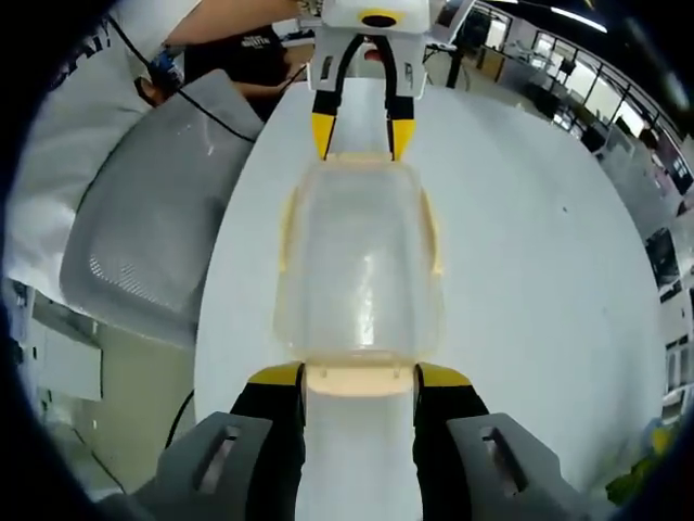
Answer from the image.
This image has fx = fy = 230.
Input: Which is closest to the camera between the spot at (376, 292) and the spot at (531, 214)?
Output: spot at (376, 292)
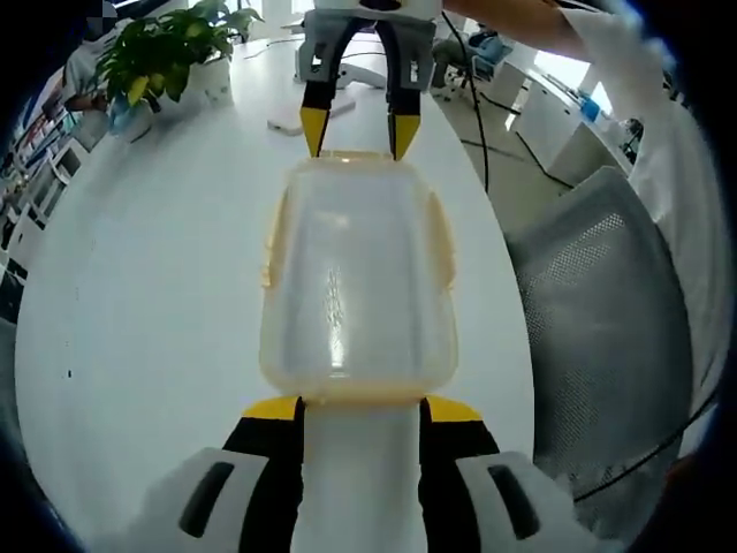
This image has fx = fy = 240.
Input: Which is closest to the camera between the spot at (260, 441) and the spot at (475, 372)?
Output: spot at (260, 441)
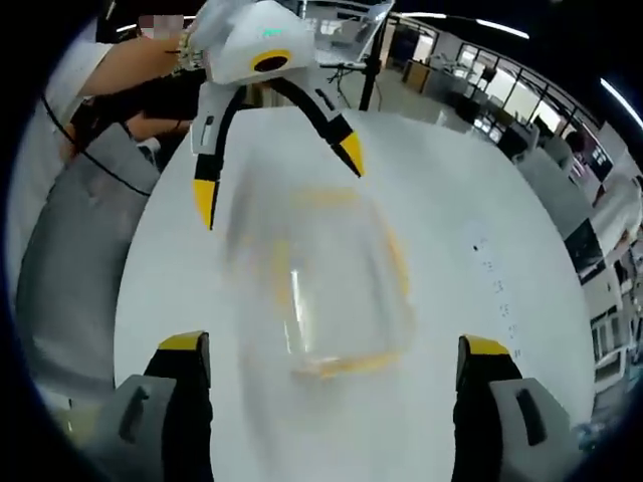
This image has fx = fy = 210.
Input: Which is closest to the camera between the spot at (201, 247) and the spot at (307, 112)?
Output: spot at (307, 112)
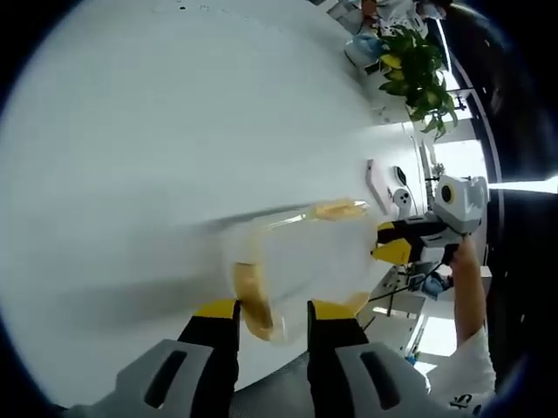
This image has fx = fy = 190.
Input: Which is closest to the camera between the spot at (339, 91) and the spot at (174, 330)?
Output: spot at (174, 330)
